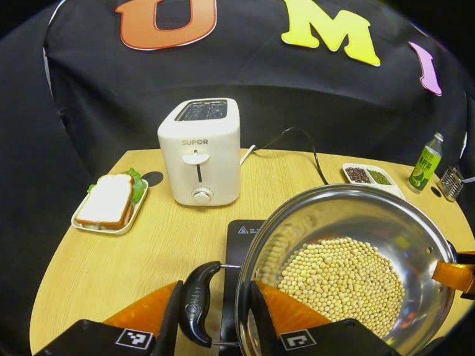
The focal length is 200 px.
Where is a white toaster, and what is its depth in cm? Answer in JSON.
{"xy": [201, 127], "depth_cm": 24.1}
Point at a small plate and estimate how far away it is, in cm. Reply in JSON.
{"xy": [74, 224], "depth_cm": 27.8}
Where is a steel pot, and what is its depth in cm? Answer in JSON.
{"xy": [338, 210], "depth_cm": 20.1}
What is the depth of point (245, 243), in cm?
22.9
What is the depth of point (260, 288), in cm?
12.6
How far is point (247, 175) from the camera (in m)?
0.406
